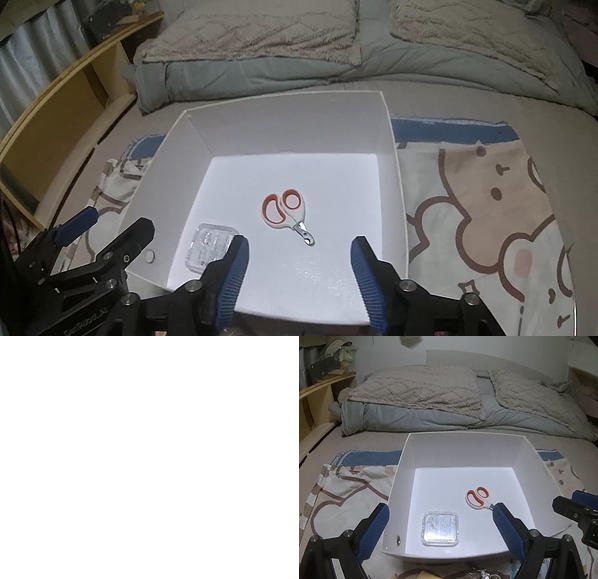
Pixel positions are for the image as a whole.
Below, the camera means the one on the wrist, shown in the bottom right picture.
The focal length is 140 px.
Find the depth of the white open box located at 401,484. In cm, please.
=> 24.2 centimetres.
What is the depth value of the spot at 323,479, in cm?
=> 28.1 centimetres.
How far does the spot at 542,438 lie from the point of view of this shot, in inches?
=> 24.9 inches.
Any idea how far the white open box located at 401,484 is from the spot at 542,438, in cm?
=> 74.9 centimetres.
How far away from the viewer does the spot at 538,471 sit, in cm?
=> 27.2 centimetres.
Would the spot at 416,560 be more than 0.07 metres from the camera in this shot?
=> Yes.
